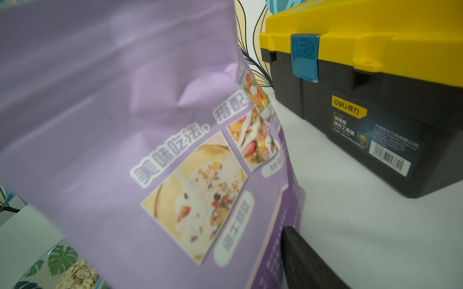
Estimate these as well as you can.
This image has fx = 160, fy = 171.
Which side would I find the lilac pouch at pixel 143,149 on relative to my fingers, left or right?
left
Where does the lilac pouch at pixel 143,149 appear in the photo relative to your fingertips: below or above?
above
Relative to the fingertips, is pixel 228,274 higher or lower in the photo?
lower
